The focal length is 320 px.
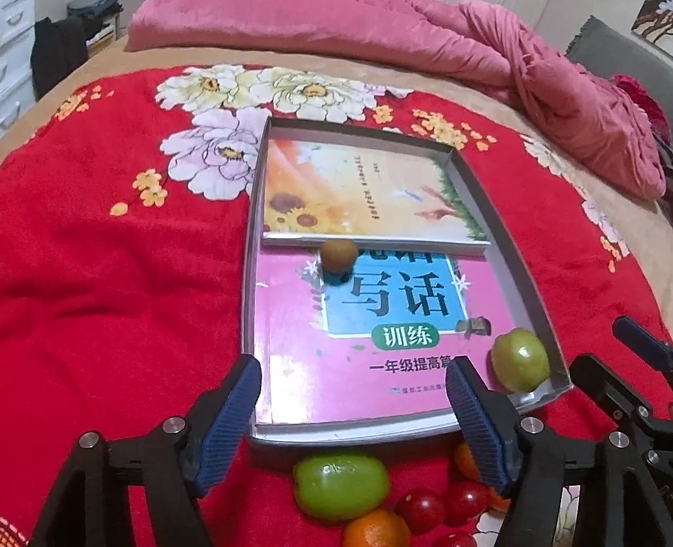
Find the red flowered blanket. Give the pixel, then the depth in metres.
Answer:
(93,274), 0.189 metres

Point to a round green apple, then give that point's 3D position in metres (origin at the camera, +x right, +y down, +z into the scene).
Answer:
(520,360), at (0.123, 0.058, 0.184)

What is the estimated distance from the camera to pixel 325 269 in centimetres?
23.2

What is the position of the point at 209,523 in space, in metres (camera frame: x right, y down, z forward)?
(-0.071, 0.133, 0.124)

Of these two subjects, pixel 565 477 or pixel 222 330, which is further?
pixel 222 330

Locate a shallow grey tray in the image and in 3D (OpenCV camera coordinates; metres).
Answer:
[513, 255], at (0.160, -0.017, 0.260)

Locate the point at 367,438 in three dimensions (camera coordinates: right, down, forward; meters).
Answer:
(0.015, 0.083, 0.146)

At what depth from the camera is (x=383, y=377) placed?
0.197 metres

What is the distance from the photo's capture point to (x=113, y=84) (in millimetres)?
332

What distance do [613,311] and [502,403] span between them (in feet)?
1.141

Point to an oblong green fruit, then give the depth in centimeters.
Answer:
(341, 487), 13.3 centimeters

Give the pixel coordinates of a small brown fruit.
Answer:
(340, 254)

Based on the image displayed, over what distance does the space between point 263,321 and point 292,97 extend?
0.322 metres

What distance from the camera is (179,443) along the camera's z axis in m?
0.069

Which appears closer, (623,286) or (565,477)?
(565,477)

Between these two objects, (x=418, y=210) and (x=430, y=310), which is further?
(x=418, y=210)

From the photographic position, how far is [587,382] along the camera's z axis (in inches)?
4.67

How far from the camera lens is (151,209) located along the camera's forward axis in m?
0.226

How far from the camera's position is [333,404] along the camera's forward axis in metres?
0.180

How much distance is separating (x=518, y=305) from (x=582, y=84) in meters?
0.582

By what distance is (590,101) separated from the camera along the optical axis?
0.438 meters

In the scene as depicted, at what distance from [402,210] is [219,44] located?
0.551m
